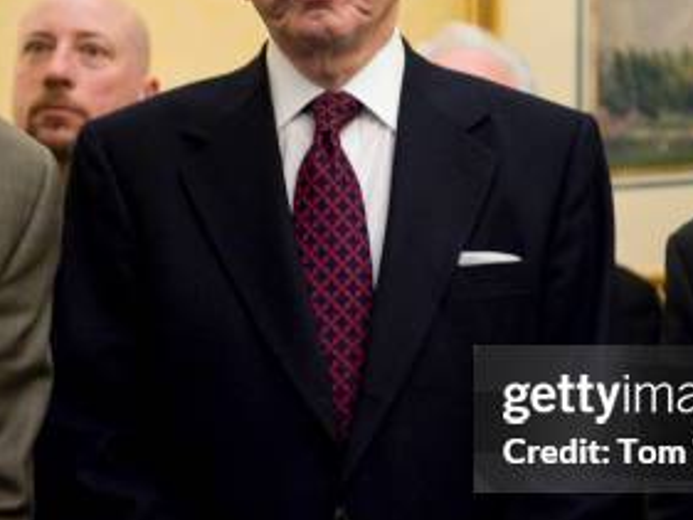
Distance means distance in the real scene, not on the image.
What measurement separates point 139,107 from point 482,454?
2.61 ft

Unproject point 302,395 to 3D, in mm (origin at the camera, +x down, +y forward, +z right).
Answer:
(192, 2329, -63)

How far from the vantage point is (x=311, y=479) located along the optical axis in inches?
91.5

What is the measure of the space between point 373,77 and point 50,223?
54 centimetres

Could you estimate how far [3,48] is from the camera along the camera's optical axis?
14.7 feet

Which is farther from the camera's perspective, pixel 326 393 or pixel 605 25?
pixel 605 25

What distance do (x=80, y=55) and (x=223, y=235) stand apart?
1.68 meters

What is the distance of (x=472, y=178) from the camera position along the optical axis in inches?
96.4

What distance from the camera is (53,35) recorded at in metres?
4.03

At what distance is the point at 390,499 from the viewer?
2310 millimetres

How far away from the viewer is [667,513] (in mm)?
2659

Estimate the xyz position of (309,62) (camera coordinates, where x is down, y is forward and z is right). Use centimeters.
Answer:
(-30, 252, -6)

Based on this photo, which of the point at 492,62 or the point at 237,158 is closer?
the point at 237,158

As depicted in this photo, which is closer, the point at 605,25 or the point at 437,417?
the point at 437,417

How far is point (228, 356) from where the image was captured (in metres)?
2.39

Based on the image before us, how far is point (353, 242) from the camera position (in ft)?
7.88

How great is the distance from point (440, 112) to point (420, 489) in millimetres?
580

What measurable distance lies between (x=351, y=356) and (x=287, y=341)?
0.10m

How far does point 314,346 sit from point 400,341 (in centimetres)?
12

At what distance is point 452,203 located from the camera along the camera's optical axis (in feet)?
7.93

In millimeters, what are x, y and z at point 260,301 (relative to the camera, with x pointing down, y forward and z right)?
(61, 2388, -125)
